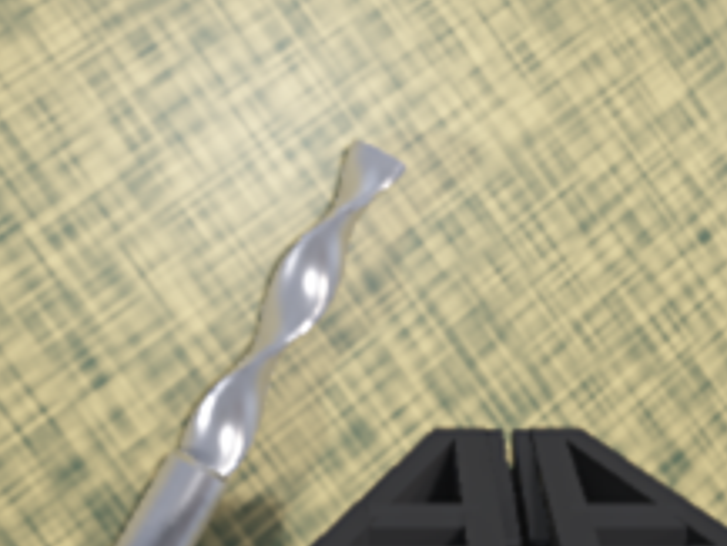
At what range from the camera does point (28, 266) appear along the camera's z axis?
6.92 inches

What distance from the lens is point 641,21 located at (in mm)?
199

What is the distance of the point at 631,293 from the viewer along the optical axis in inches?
7.77

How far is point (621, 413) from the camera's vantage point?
0.20 m

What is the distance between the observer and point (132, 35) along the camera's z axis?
0.18m

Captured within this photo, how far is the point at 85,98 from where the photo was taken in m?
0.18

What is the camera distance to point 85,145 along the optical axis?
178 millimetres
